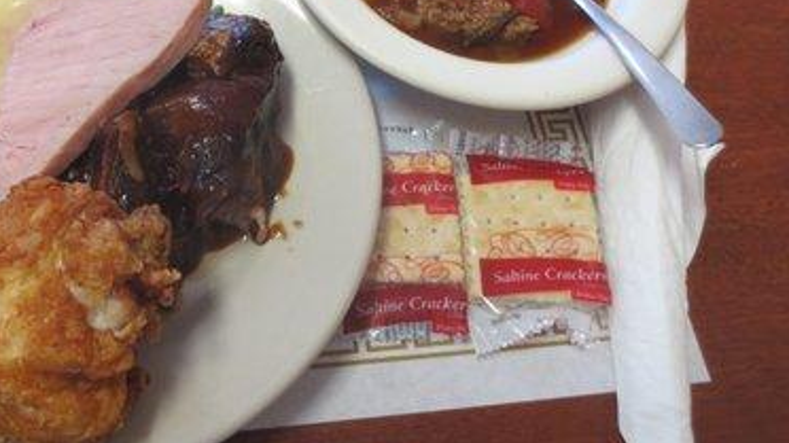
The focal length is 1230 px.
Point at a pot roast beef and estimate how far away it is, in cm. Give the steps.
Pixel: (200, 140)
Edge pixels: (172, 261), (261, 22)
Span in the image = √((261 - 172)² + (261 - 22)²) = 255 px
Physical span ≈ 10.4 cm
Depth = focal length · physical span / span in the image = 1230 · 10.4 / 255 = 50.2 cm
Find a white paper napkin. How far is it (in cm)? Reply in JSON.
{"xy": [647, 266], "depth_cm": 52.1}
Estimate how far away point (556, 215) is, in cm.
54.9
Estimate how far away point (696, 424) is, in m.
0.510
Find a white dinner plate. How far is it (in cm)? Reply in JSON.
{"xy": [194, 346], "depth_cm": 47.9}
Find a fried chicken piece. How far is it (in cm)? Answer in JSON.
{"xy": [37, 316], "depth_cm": 42.5}
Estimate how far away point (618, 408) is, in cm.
50.8
